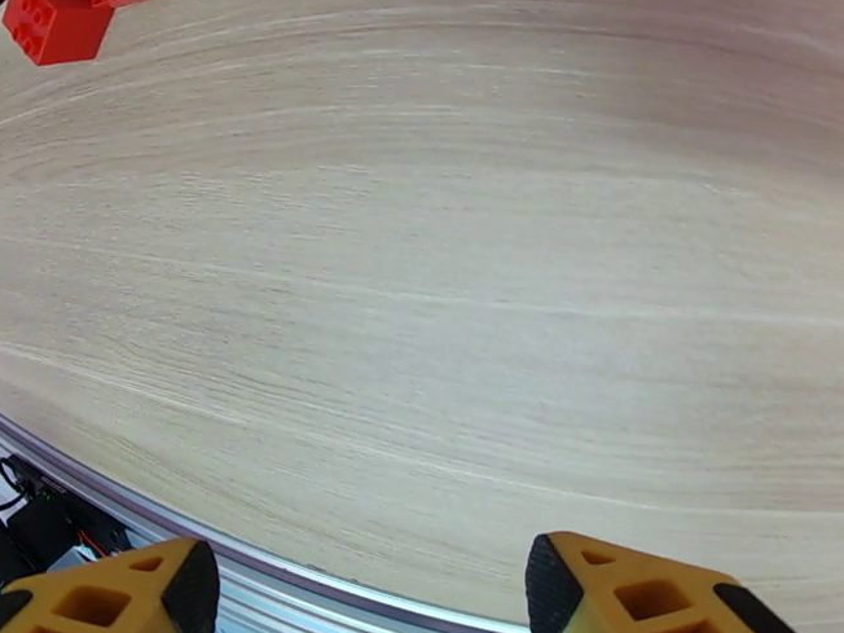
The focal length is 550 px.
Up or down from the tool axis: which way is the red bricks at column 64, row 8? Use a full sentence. To aim directly at the red bricks at column 64, row 8, the end effector must shift, in its own frame, up.
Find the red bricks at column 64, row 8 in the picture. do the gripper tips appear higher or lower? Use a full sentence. The gripper tips are lower in the picture.
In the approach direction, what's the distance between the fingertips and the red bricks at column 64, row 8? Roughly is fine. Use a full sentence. Moving straight along its axis, the tool tip reaches the level of the red bricks at column 64, row 8 after 7 inches.
